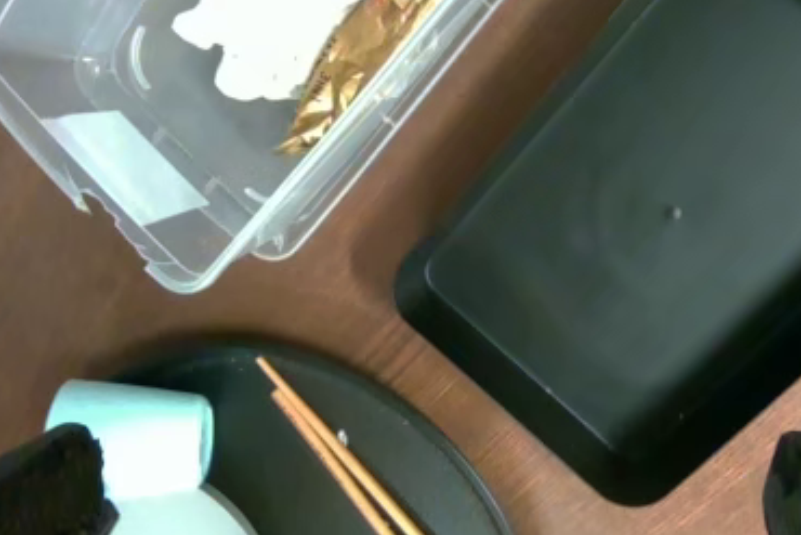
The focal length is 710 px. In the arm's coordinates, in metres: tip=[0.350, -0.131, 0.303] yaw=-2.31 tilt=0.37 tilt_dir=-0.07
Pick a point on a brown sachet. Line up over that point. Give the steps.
Brown sachet: pixel (379, 24)
Where the gripper would land: (564, 196)
Offset right in the image: about -0.097 m
Offset up in the image: about 0.093 m
Image right, in the arm's axes = (cos(yaw), sin(yaw)) = (cos(-2.31), sin(-2.31)) = (-0.674, -0.739)
Image up, in the arm's axes = (-sin(yaw), cos(yaw)) = (0.739, -0.674)
Move = offset right * image right + offset up * image up = -0.097 * (-0.674, -0.739) + 0.093 * (0.739, -0.674) = (0.134, 0.009) m
Target = tip + move = (0.350, -0.131) + (0.134, 0.009) = (0.484, -0.122) m
Distance to move = sqrt(0.134^2 + 0.009^2) = 0.134 m
Lined up already (within 0.02 m)? 0.134 >= 0.02, so no
